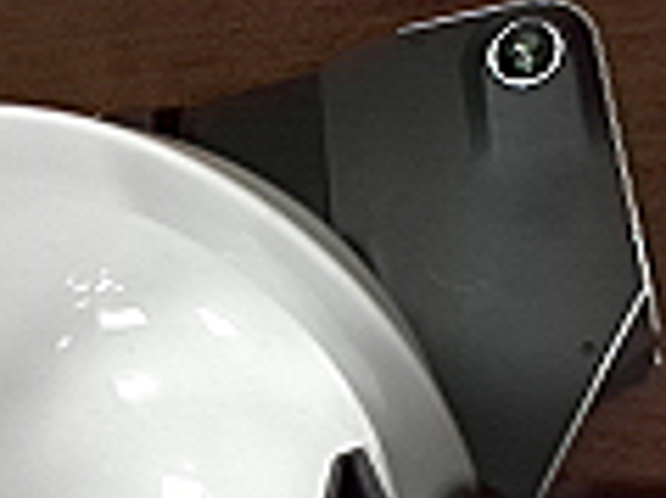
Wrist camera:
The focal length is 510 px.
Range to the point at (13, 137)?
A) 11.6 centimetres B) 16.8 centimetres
A) 11.6 centimetres
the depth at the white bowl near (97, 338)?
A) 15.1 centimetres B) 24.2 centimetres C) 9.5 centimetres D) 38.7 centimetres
A) 15.1 centimetres
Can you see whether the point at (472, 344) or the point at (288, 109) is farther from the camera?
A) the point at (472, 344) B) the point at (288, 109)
B) the point at (288, 109)
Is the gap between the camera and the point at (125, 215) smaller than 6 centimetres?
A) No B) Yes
A) No
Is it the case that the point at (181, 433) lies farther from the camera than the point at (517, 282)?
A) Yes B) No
B) No
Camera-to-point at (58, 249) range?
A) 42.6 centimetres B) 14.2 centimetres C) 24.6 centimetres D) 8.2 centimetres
B) 14.2 centimetres
